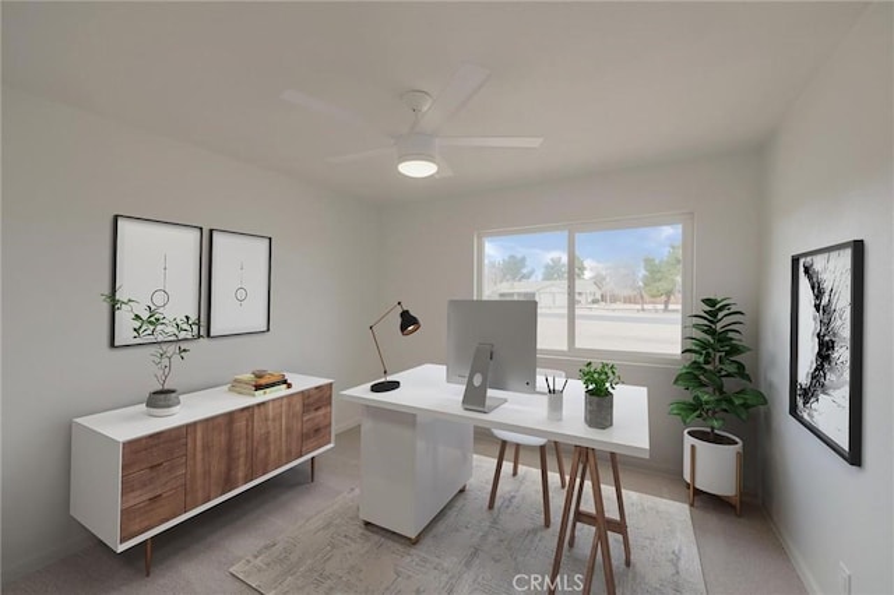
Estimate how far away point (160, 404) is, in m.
2.113
